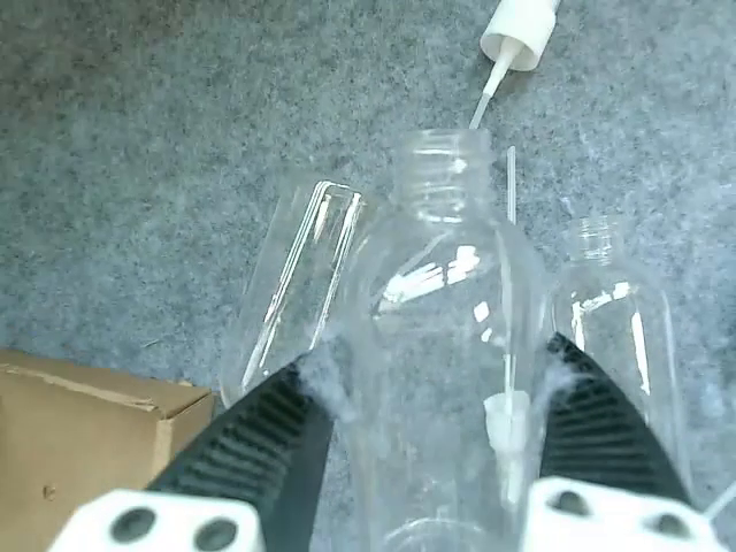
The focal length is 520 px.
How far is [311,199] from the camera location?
0.212m

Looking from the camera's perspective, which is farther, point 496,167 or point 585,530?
point 496,167

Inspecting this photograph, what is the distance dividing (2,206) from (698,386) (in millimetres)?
296

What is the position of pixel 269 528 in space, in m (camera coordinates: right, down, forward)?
(-0.015, 0.039, 0.080)

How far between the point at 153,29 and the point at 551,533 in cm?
23.0

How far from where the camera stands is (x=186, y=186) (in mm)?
218

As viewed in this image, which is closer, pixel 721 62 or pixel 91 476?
pixel 721 62

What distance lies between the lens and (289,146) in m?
0.212

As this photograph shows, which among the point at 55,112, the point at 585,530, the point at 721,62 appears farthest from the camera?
the point at 55,112

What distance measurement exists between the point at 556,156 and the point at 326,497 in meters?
0.165

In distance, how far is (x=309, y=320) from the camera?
0.702 feet

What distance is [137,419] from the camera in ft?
0.722

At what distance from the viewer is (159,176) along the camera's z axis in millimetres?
219

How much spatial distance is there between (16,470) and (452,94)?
246mm

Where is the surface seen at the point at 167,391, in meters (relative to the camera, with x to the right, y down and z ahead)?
(-0.078, 0.046, 0.204)

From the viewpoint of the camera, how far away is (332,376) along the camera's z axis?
11.8 centimetres

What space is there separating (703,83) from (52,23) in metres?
0.264

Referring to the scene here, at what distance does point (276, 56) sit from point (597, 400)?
17.8 cm

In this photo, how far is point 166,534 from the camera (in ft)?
0.235

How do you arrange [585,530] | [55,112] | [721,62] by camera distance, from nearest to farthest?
1. [585,530]
2. [721,62]
3. [55,112]

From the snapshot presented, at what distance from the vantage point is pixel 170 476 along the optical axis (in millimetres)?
85

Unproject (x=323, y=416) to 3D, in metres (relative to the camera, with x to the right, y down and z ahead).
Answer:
(-0.010, 0.031, 0.115)

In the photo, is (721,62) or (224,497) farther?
(721,62)
